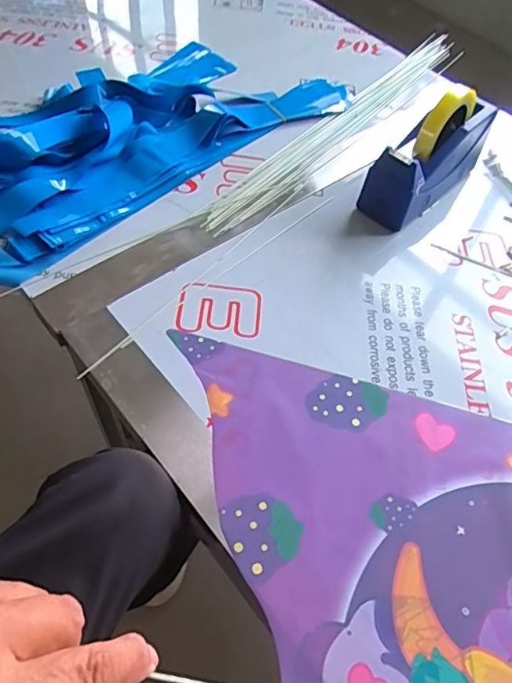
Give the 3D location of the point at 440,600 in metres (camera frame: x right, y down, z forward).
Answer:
(0.154, 0.216, 0.426)

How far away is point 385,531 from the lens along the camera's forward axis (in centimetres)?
45.3

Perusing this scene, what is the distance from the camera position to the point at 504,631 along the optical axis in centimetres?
41.6

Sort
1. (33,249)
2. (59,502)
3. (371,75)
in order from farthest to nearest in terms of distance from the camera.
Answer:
(371,75), (33,249), (59,502)

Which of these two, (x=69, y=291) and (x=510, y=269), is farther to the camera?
(x=510, y=269)

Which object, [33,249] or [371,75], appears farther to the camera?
[371,75]

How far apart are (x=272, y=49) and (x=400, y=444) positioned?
783mm

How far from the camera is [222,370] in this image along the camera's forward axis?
0.53 m

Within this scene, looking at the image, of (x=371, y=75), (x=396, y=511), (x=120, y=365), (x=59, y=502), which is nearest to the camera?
(x=59, y=502)

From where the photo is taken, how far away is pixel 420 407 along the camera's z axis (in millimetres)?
526

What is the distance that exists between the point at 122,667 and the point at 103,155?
0.64 meters

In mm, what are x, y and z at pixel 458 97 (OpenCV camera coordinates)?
(241, -290, 609)

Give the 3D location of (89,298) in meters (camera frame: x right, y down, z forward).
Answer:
(-0.187, -0.048, 0.572)

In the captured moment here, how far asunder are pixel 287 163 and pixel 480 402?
420 millimetres

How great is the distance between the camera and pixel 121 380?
51.7 cm

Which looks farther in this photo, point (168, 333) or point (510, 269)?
point (510, 269)

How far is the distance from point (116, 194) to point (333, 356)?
35.1 cm

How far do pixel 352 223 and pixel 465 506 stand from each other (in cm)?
37.4

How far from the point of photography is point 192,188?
0.69 m

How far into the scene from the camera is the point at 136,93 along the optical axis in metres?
0.75

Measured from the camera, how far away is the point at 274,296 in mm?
595

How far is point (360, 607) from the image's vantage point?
16.46 inches

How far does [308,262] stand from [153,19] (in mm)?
865
